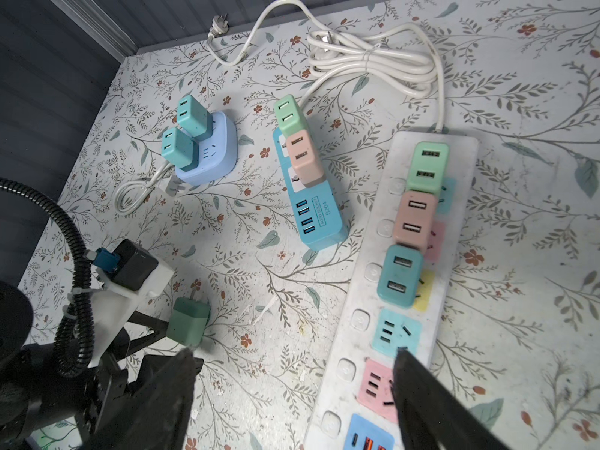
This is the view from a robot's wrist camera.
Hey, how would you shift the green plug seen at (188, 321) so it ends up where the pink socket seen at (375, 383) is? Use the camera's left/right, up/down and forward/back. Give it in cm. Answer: right: 19.6 cm, down: 1.2 cm, back: 9.5 cm
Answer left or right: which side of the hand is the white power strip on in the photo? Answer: right
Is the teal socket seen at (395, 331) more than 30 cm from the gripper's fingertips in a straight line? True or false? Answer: false
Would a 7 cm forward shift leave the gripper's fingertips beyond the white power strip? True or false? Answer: false
